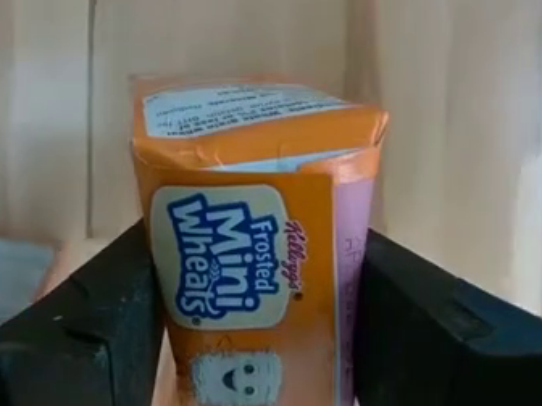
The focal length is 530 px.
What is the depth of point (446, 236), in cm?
27.0
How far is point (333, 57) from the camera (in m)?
0.253
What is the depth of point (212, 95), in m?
0.094
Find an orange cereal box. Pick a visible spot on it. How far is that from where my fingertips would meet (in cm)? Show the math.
Where the fingertips would meet: at (260, 242), depth: about 10.9 cm
Orange cereal box: at (255, 149), depth: about 7.6 cm
Ahead = object depth - fingertip depth = 7.6 - 10.9 = -3.3 cm
Right of the fingertips: about -0.4 cm
Down from the fingertips: about -1.9 cm
Distance = sqrt(ahead^2 + right^2 + down^2) = sqrt((-3.3)^2 + (-0.4)^2 + (-1.9)^2) = 3.8 cm
